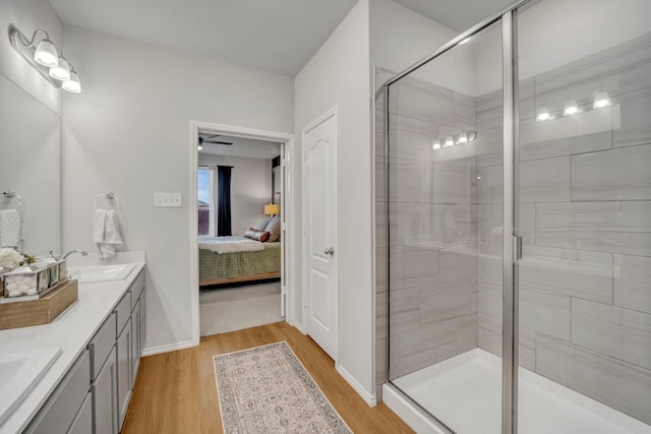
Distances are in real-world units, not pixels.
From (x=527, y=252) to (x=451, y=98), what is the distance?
1.07 metres

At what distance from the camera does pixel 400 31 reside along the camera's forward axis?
77.6 inches

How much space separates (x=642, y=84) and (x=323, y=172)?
189 cm

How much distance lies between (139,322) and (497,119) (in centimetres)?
271

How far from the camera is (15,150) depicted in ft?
5.21

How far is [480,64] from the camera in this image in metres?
1.66

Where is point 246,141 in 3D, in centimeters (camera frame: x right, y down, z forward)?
(-159, -152, 576)

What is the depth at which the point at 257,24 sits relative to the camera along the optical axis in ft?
7.20

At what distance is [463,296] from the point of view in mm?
2023

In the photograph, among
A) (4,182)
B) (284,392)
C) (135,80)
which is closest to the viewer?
(4,182)

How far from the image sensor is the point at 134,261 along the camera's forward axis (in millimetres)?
2367

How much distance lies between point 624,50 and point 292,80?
253 cm

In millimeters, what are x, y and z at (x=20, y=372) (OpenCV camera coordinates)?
(-830, 424, 778)

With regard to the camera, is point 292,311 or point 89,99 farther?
point 292,311

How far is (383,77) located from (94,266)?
255 centimetres

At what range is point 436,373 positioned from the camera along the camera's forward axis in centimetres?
187

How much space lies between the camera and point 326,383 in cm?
206

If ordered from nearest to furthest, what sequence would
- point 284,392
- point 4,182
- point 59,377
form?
point 59,377 < point 4,182 < point 284,392

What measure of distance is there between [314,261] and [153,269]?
1.40m

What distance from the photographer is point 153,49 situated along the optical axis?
8.03ft

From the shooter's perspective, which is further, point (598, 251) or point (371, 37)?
point (371, 37)

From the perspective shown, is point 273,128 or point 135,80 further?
point 273,128

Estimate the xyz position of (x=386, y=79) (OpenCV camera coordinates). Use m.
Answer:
(0.41, -0.92, 1.91)
